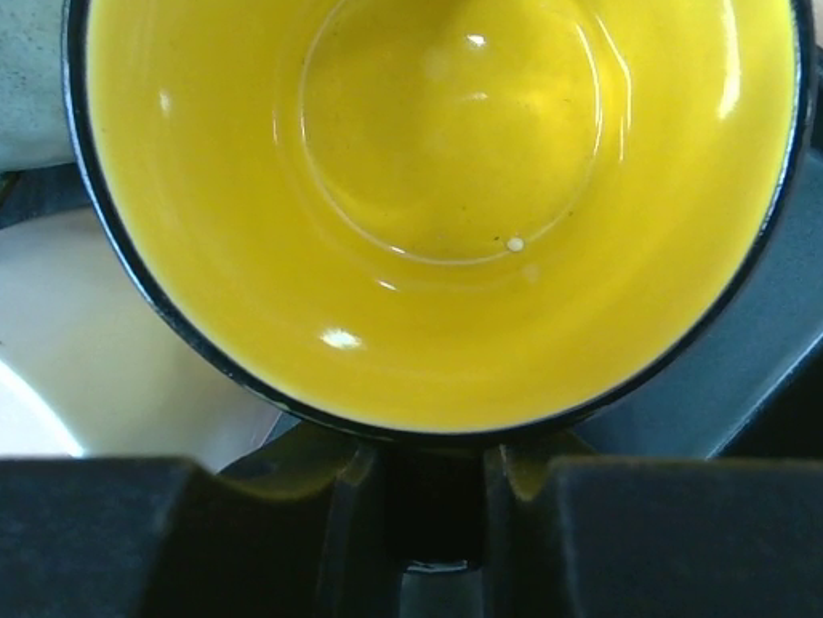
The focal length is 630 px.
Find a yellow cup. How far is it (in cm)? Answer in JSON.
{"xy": [433, 156], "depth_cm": 12.8}
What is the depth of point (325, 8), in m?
0.116
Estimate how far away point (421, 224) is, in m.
0.127
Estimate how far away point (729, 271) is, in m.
0.081
